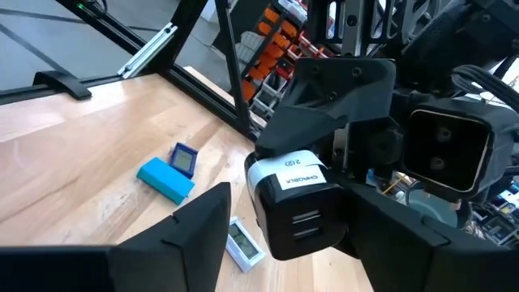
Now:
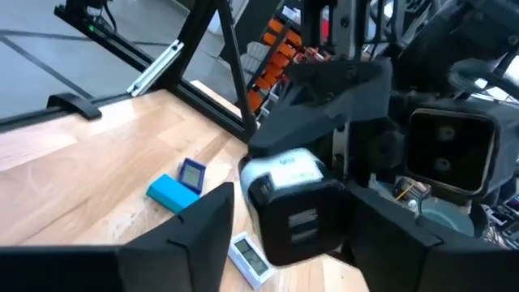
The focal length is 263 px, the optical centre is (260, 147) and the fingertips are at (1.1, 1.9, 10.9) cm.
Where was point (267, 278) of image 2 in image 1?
[257, 261]
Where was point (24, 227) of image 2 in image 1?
[9, 204]
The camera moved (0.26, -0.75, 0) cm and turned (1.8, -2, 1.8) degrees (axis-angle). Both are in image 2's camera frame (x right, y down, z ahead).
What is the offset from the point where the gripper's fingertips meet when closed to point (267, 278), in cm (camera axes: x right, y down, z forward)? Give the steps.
Same point in image 1: (257, 261)
Lens distortion: small
With the camera's turn undone = (257, 261) rotated by (-1.8, 2, -1.8) degrees = (270, 271)
Disparity in y = 271 − 278 = -7 px, too small to triangulate
Depth by eye ≈ 29.6 cm
Right of the camera ≈ 0.7 cm
Down from the camera ≈ 14.9 cm
Offset = (right, down, depth) − fingertips = (0.7, 14.9, 29.6) − (1.1, 1.9, 10.9) = (-0.4, 13.0, 18.7) cm
Between the fingers? no
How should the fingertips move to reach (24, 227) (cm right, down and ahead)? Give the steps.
Same point in image 1: (9, 204)
Lens distortion: small
With the camera's turn undone = (9, 204) rotated by (-1.8, 2, -1.8) degrees = (26, 218)
Disparity in y = 218 − 227 = -9 px, too small to triangulate
Depth by eye ≈ 21.1 cm
Right of the camera ≈ -19.2 cm
Down from the camera ≈ 6.5 cm
Offset = (right, down, depth) − fingertips = (-19.2, 6.5, 21.1) − (1.1, 1.9, 10.9) = (-20.3, 4.6, 10.2) cm
Between the fingers? no
